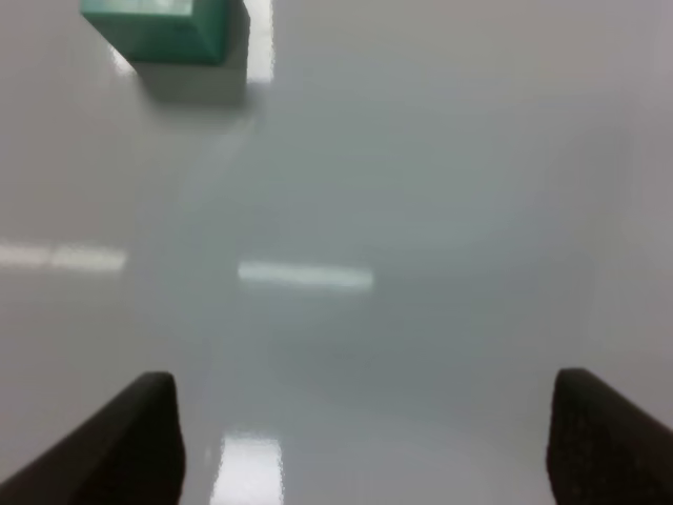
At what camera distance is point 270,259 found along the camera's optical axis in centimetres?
30.1

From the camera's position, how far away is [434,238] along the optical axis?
0.998 ft

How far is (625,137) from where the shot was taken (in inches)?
12.02

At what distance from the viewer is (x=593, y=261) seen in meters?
0.309

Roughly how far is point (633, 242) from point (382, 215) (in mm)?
122

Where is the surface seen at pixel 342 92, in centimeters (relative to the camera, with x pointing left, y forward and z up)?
(-0.2, 29.5, 7.4)

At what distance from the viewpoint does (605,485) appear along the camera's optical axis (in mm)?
100

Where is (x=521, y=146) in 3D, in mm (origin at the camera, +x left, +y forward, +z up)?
(-86, 303, 50)

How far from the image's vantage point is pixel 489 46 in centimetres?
29.8

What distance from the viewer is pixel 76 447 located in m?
0.091

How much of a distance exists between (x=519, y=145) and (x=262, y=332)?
0.493 feet

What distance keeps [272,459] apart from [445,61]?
20.4cm

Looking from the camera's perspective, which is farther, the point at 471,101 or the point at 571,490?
the point at 471,101

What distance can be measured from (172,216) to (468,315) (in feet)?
0.482

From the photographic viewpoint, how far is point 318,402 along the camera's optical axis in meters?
0.307

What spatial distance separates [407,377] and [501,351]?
4.7cm

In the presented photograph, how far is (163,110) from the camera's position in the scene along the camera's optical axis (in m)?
0.291

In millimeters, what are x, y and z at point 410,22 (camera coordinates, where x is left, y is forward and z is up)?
(-33, 295, 106)

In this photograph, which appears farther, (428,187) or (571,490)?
(428,187)

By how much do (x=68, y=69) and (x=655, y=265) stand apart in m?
0.287

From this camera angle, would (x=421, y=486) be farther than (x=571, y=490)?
Yes
